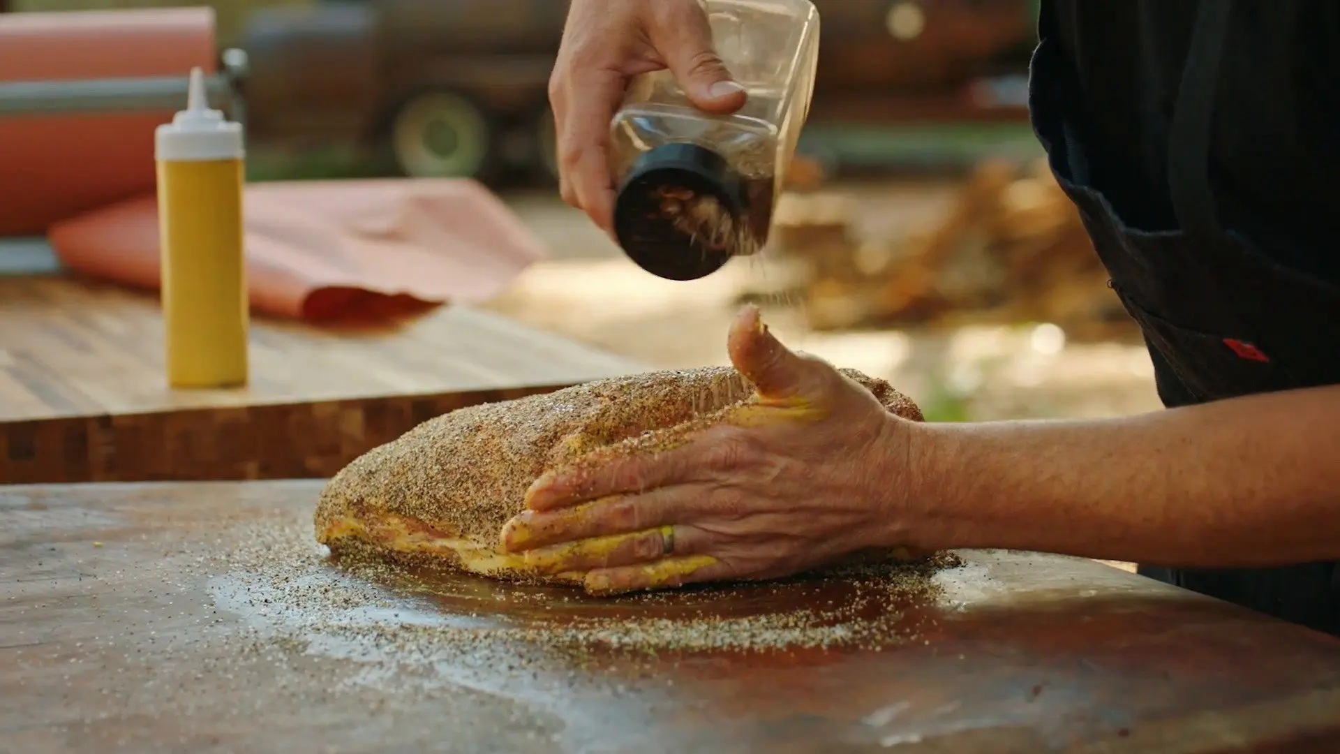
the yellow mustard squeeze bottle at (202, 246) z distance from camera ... 1.46 m
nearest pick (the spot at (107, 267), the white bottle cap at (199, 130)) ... the white bottle cap at (199, 130)
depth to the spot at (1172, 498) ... 1.09 m
